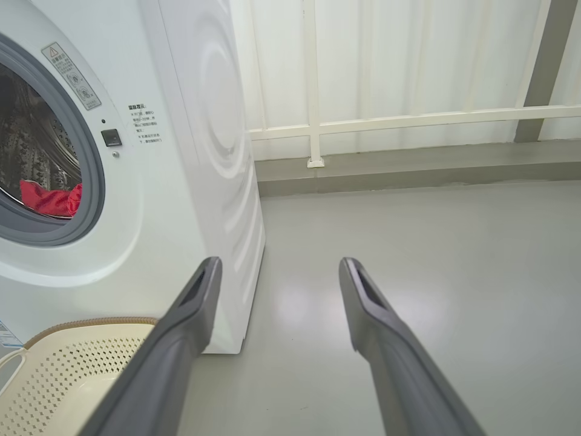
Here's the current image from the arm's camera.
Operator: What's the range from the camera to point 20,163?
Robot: 56.5 centimeters
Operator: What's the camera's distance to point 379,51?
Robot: 109.1 centimeters
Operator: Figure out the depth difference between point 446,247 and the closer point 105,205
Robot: 41.2 centimeters
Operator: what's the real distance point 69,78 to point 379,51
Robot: 105.5 centimeters
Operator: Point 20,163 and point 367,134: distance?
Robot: 118.1 centimeters
